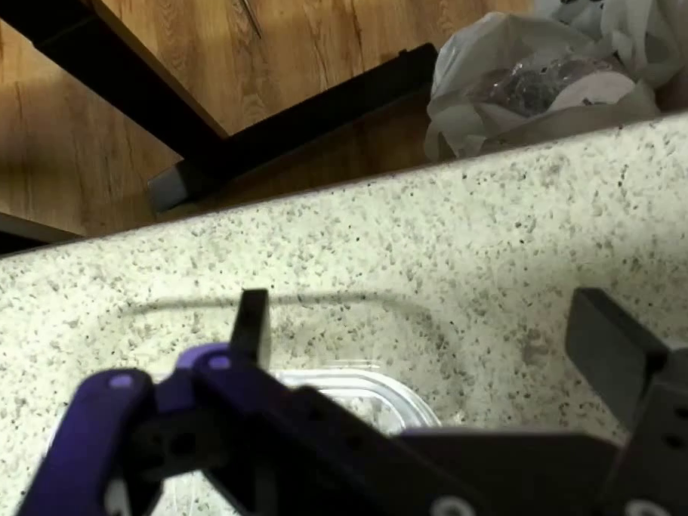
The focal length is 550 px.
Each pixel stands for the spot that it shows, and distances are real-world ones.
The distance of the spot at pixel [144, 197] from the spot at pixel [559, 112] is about 91.2 cm.
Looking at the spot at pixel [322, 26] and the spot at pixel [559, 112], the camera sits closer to the spot at pixel [559, 112].
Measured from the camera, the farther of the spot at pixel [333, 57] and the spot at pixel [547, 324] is the spot at pixel [333, 57].
